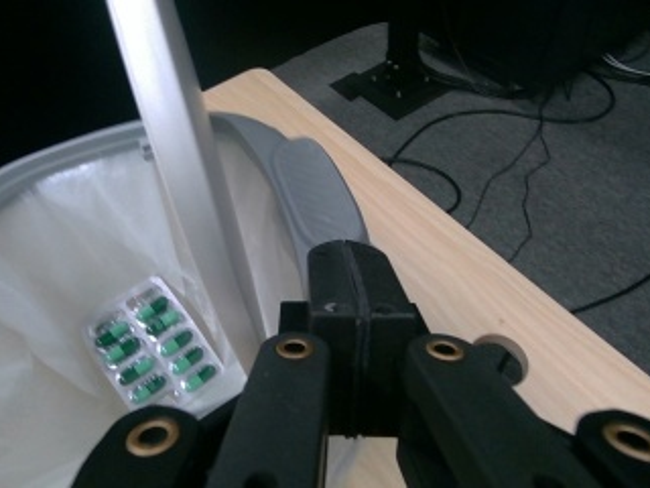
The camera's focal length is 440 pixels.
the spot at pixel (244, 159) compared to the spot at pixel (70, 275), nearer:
the spot at pixel (244, 159)
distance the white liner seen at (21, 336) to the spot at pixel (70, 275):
4cm
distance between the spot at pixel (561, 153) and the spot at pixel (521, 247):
43cm
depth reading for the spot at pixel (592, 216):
136cm
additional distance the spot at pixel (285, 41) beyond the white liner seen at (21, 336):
114cm
